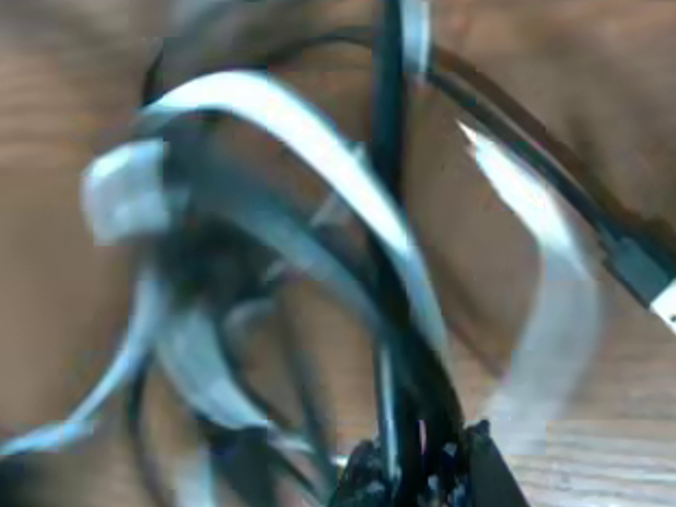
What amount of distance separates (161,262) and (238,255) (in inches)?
1.74

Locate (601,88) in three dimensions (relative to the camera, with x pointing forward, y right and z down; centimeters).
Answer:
(19.8, 7.6, -4.8)

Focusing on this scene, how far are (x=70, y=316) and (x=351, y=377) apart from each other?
16.3cm

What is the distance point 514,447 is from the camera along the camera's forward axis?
0.199 m

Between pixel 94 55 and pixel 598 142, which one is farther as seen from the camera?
pixel 94 55

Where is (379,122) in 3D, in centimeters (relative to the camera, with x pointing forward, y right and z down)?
(24.5, 1.5, -4.5)

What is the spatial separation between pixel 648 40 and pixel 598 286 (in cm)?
7.1

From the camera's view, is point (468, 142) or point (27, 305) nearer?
point (468, 142)

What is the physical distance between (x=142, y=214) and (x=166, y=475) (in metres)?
0.111

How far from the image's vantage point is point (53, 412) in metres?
0.336

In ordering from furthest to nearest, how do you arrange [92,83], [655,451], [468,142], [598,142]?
[92,83] → [468,142] → [598,142] → [655,451]

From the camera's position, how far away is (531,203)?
8.11 inches

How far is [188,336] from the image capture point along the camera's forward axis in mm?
288

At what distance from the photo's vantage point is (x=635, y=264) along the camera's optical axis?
18.3 cm

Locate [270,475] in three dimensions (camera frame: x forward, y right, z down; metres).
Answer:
(0.253, -0.023, 0.078)

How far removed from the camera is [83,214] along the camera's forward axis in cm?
34.3

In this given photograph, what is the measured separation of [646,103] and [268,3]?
0.161 m

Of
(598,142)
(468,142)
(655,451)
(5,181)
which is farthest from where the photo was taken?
(5,181)

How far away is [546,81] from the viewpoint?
208 mm

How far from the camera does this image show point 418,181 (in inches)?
9.13

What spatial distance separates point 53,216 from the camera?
35.8 centimetres

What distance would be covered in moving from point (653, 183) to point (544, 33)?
5.9cm

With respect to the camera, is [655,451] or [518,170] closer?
[655,451]
